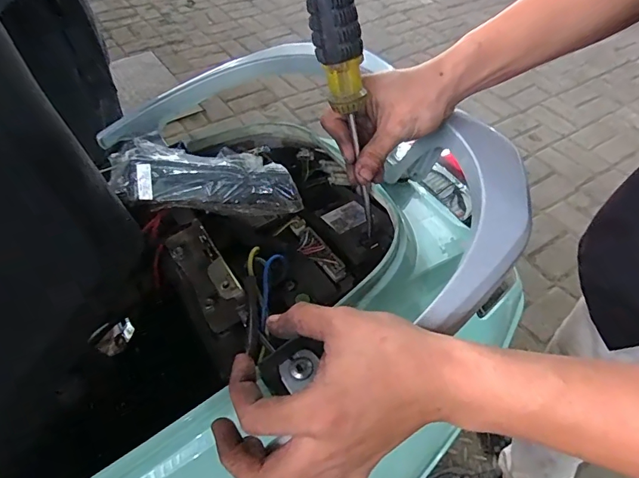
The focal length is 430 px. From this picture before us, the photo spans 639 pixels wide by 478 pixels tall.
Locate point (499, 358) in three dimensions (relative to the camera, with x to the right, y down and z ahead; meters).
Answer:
(0.091, 0.060, 0.217)

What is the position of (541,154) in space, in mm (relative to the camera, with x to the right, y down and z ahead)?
(877, -334, 1697)

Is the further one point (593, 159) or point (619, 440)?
point (593, 159)

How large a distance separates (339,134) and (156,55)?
2.171 metres

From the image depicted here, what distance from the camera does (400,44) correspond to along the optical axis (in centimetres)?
227.5

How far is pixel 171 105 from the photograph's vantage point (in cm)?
46.6

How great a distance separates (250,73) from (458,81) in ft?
0.771

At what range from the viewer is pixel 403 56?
222.7cm

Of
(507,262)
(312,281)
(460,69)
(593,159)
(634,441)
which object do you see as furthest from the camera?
(593,159)

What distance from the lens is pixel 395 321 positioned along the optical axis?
23.7 centimetres

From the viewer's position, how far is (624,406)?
0.647ft

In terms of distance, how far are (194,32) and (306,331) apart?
8.345 feet

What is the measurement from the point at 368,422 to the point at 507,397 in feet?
0.227

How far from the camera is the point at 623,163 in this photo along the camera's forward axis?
167.3 centimetres

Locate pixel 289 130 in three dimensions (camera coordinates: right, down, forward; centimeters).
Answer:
(-3.2, -11.7, 46.0)

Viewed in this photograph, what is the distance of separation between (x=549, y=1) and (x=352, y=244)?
0.250m

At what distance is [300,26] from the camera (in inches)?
98.00

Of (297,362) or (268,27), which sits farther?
(268,27)

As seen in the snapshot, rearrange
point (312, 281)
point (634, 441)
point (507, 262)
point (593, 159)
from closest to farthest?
point (634, 441) < point (507, 262) < point (312, 281) < point (593, 159)

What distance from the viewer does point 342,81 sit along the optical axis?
1.045 ft

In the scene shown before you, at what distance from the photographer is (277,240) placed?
1.307ft

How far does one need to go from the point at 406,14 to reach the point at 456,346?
274.5cm

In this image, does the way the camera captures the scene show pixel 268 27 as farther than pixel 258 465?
Yes
